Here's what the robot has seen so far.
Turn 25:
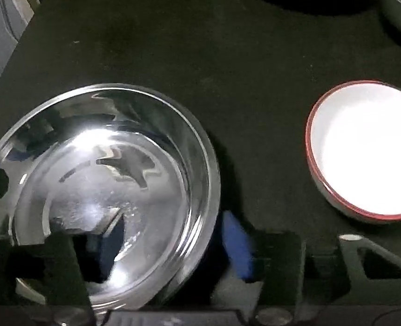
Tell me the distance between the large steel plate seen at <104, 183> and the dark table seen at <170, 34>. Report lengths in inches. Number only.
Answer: 6
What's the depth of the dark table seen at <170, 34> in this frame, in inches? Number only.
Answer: 12
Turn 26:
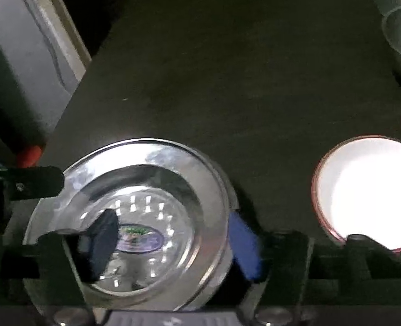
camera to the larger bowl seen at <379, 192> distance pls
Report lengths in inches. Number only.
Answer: 8
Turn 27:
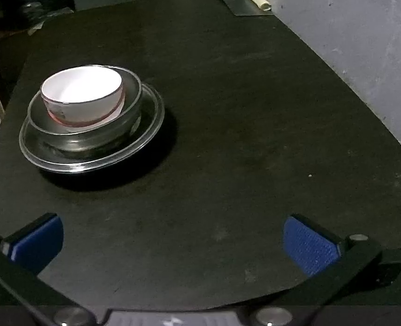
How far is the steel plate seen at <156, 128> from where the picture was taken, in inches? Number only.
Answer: 14
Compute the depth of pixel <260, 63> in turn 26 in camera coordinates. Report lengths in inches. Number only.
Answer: 14
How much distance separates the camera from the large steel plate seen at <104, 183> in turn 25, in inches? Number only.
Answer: 8
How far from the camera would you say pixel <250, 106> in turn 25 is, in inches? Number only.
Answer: 9
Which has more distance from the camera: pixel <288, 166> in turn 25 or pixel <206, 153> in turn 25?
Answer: pixel <288, 166> in turn 25
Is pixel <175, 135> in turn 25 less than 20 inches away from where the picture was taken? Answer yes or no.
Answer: Yes.
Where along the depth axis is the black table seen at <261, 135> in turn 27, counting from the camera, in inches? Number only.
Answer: 15
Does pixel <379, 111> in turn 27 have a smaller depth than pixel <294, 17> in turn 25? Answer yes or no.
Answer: No.
